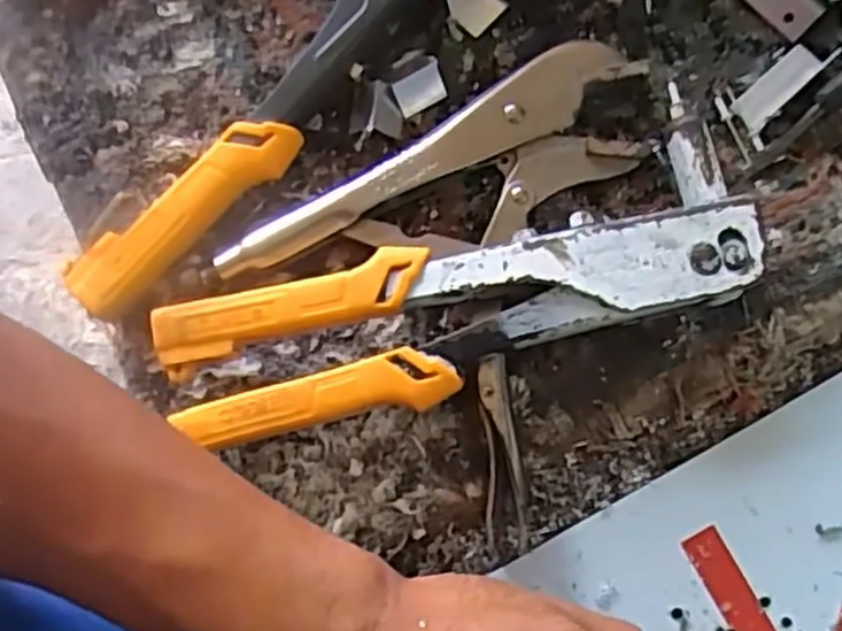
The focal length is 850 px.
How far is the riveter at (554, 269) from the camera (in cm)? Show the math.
Endpoints: (168, 421), (726, 189)
Physical size ≈ 24.7 cm
Size in the image = sqrt((726 - 168)^2 + (421 - 189)^2) = 604 px
Depth = focal length * physical size / size in the image = 850 * 24.7 / 604 = 34.8 cm
